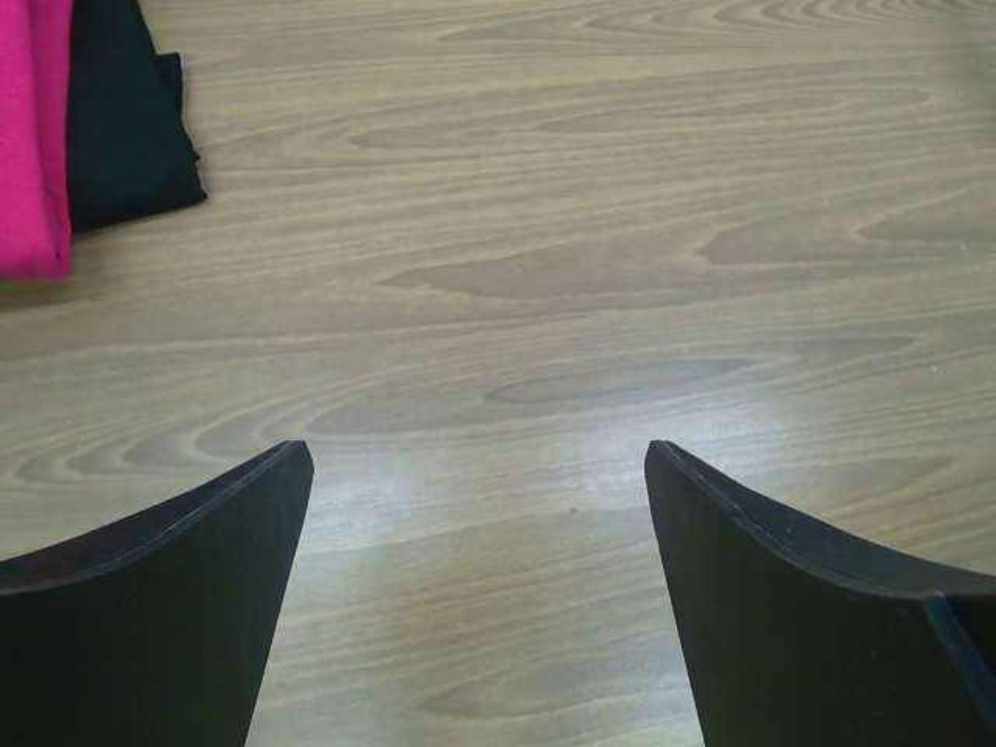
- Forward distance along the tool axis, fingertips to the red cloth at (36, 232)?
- 6.0 in
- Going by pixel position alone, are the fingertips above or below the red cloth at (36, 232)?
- Below
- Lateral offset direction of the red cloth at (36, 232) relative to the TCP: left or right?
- Left
